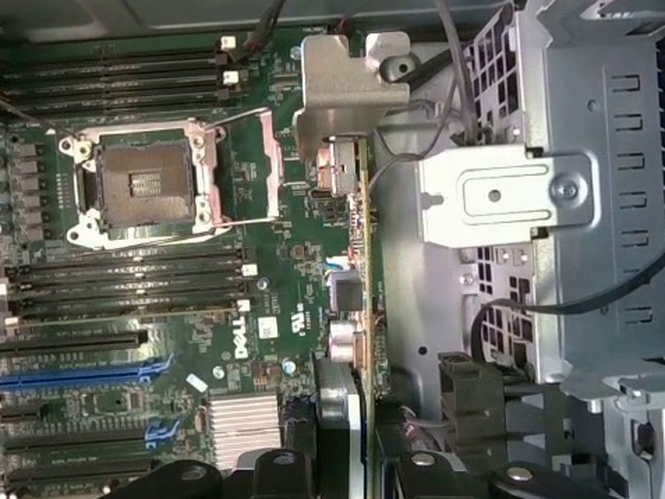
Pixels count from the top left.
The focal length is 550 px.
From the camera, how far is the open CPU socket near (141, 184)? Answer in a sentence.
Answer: I'd estimate 33.4 centimetres.
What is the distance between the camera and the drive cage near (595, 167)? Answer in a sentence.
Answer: It's about 27.2 centimetres away.
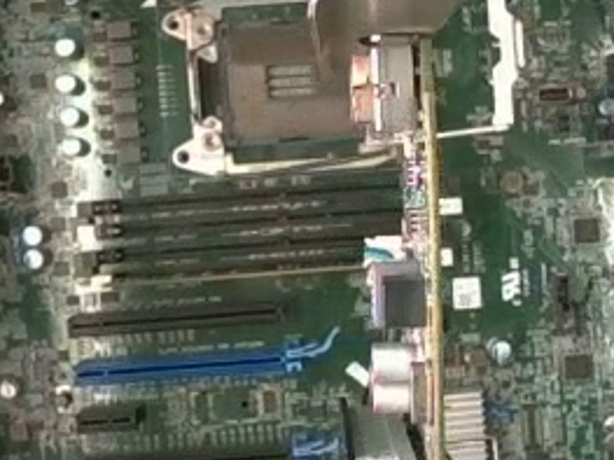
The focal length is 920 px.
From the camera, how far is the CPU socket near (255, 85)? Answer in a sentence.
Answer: I'd estimate 38.7 centimetres.
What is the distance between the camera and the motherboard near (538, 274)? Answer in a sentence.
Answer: It's about 39.0 centimetres away.
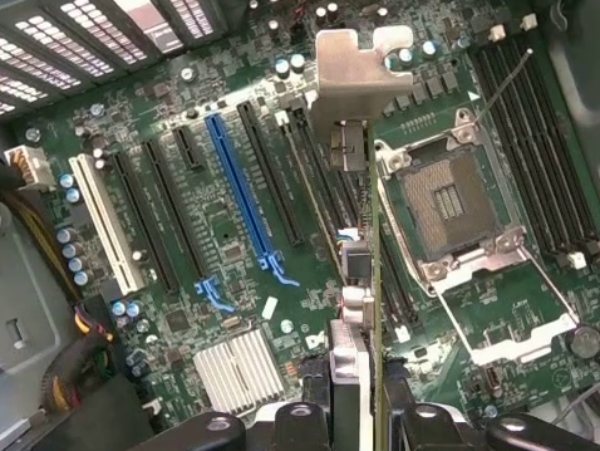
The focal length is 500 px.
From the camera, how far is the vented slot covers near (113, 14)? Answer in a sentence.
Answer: I'd estimate 23.1 centimetres.
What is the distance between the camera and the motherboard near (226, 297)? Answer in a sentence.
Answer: It's about 30.6 centimetres away.
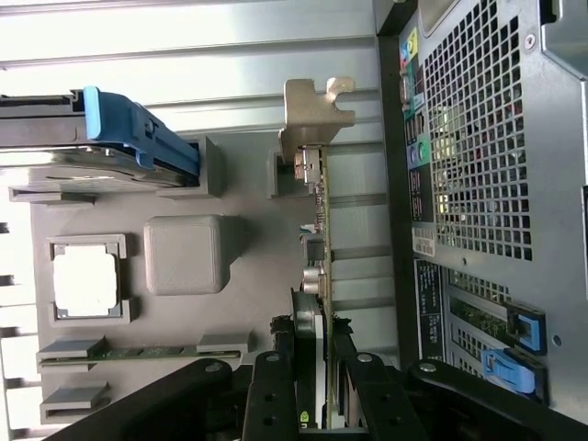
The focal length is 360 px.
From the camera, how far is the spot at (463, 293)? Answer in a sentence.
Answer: I'd estimate 22.5 centimetres.
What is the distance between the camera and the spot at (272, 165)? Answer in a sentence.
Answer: It's about 23.2 centimetres away.
